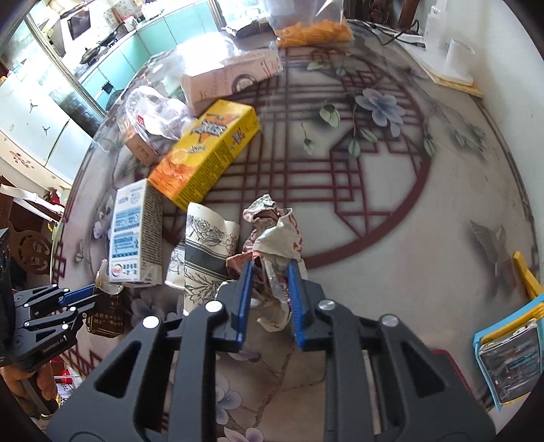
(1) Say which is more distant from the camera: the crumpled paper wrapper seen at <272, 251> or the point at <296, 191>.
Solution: point at <296, 191>
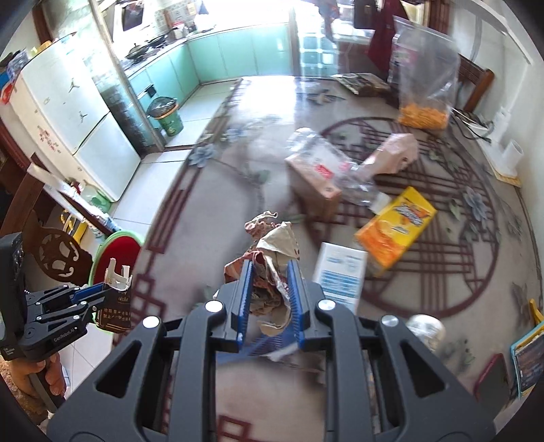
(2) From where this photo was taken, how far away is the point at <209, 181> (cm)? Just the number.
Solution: 36
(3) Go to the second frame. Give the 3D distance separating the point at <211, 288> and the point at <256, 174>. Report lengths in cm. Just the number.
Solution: 20
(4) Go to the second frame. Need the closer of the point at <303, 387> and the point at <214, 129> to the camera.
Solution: point at <303, 387>
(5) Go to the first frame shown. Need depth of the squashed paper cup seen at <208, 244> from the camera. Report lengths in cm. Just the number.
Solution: 15
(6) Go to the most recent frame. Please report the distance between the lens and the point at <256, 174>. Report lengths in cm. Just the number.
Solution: 35
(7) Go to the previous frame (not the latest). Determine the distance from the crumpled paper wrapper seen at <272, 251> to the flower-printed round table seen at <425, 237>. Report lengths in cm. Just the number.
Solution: 15
